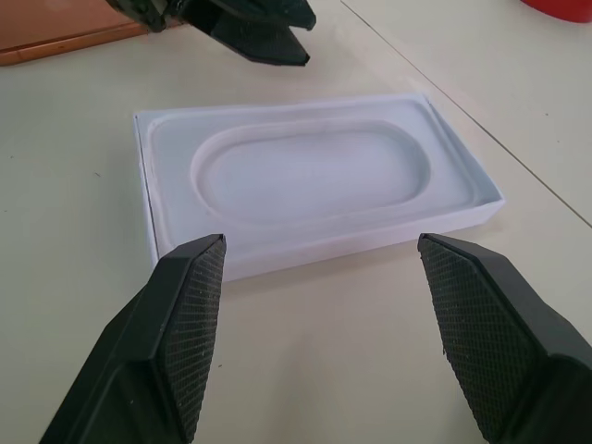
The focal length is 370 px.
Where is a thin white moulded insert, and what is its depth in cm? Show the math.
Position in the image: (310, 180)
Opposite edges: (143, 198), (487, 176)
Apparent size = √((487 − 143)² + (198 − 176)²) = 345 px
Real size ≈ 18.4 cm
Depth = focal length × real size ÷ apparent size = 370 × 18.4 ÷ 345 = 19.7 cm
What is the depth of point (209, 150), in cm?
19.6
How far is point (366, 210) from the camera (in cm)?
18.7
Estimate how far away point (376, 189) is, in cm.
20.5
